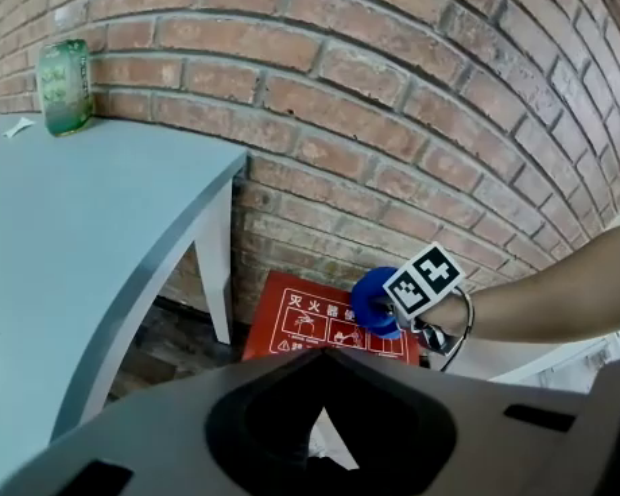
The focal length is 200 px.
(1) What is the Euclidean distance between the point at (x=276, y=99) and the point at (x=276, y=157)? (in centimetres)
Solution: 8.6 centimetres
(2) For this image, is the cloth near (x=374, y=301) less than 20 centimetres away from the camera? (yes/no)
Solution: no
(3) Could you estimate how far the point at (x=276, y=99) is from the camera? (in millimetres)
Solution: 241 millimetres
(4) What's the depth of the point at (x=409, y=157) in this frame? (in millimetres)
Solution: 270 millimetres
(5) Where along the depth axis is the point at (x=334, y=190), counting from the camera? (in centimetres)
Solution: 32.8 centimetres
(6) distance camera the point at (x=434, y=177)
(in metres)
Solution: 0.283 metres
